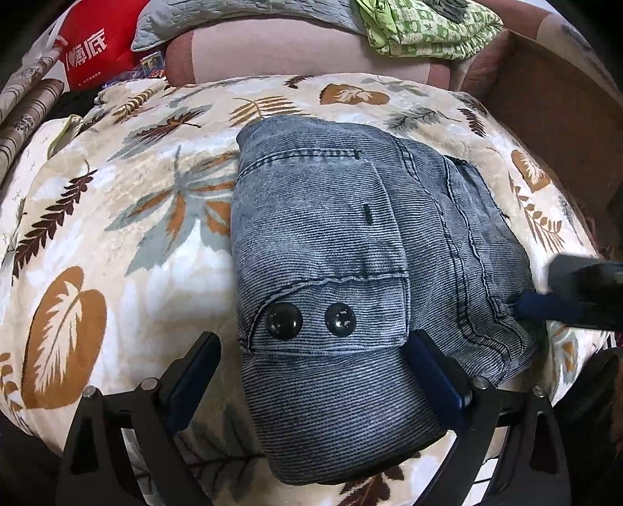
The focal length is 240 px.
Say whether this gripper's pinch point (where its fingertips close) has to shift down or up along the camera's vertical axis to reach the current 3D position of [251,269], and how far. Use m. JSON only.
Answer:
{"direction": "up", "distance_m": 0.034}

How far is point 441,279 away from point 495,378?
0.205ft

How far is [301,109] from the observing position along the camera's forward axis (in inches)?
11.10

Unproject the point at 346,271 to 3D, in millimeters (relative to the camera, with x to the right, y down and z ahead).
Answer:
(16, 2, 103)

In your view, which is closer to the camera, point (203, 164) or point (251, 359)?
point (251, 359)

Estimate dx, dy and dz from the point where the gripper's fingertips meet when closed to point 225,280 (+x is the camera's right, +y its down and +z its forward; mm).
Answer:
(-53, -27, 13)

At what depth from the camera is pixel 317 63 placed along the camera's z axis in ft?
1.384

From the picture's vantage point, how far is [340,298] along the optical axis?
0.320ft

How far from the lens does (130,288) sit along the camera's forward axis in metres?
0.132

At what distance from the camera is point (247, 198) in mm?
126

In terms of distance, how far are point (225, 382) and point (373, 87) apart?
528 mm

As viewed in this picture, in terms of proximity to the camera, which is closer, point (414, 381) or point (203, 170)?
point (414, 381)

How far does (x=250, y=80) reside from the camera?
0.363 m

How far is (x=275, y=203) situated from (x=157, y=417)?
10.8 centimetres

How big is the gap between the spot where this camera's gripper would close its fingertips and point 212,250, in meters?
0.084

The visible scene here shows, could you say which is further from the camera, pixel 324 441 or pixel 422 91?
pixel 422 91

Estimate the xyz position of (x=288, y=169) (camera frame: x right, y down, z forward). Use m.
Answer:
(-0.013, -0.056, 0.129)

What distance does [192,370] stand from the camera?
0.080 metres

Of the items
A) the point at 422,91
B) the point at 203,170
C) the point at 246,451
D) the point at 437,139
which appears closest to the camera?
the point at 246,451

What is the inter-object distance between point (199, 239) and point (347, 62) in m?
0.576

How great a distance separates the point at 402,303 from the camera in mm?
101

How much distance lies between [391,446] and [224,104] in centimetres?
42.2

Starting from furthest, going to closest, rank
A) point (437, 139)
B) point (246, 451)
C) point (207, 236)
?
point (437, 139) > point (207, 236) > point (246, 451)

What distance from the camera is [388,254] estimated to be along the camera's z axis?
10.6 cm

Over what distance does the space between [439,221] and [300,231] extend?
81 millimetres

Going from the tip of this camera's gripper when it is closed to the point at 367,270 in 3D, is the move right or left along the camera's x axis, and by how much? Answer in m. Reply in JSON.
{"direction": "right", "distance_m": 0.026}

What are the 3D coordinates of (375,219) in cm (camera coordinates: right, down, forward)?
(3.2, -2.4, 11.4)
